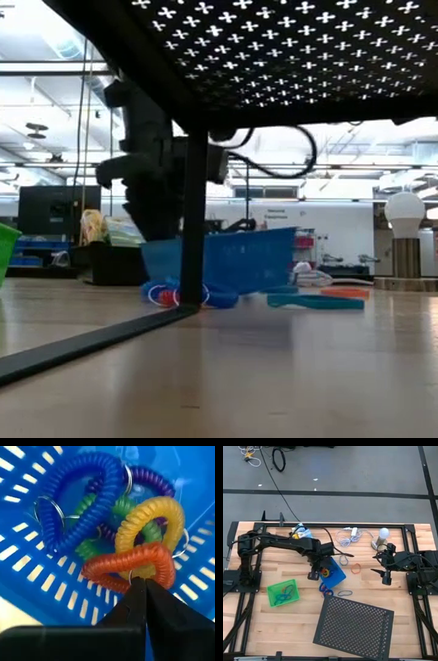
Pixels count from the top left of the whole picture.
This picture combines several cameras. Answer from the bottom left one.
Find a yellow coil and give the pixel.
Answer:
(150,521)

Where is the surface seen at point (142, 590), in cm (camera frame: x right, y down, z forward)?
(1.6, 1.7, 8.6)

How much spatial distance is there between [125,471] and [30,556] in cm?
7.3

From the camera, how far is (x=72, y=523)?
0.416ft

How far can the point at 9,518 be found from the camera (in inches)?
4.40

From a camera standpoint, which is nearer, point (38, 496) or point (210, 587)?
point (210, 587)

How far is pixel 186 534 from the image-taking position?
0.427 ft

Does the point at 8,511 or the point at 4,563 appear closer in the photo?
the point at 4,563

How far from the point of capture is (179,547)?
0.132 m

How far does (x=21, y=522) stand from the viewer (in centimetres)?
11.7

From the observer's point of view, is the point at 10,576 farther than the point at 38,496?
No

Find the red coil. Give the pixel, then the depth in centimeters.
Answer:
(129, 564), 9.7 centimeters

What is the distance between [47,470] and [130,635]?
11.4 centimetres

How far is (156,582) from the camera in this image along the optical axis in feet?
0.318

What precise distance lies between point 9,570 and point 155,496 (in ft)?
0.309

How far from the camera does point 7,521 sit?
0.109 metres

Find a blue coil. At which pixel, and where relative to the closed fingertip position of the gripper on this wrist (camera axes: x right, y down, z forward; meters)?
(95,513), offset (-0.028, -0.041, -0.003)

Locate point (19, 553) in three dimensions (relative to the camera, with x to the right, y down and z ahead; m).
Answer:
(-0.044, 0.000, 0.103)

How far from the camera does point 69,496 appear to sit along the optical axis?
12.7cm
